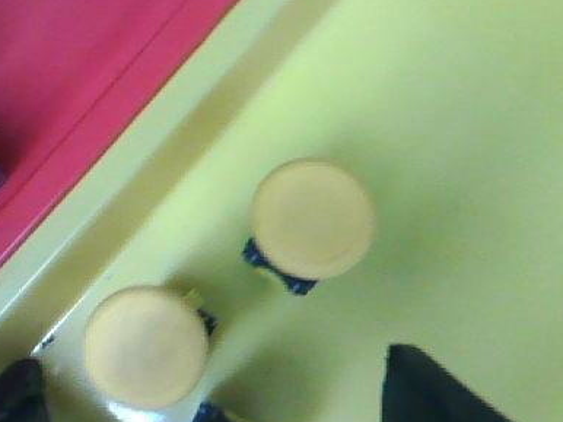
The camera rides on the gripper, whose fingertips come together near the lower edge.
How far do the fingertips need to slide left or right to match up with the yellow tray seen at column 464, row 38?
A: left 0.103m
B: right 0.103m
Answer: B: right 0.103m
Find the depth of the yellow tray.
A: 0.508m
B: 0.183m
C: 0.305m
Answer: C: 0.305m
Relative to the claw's center line in the wrist camera, how far up or down is the yellow tray?
A: down 0.032m
B: up 0.032m
Answer: B: up 0.032m
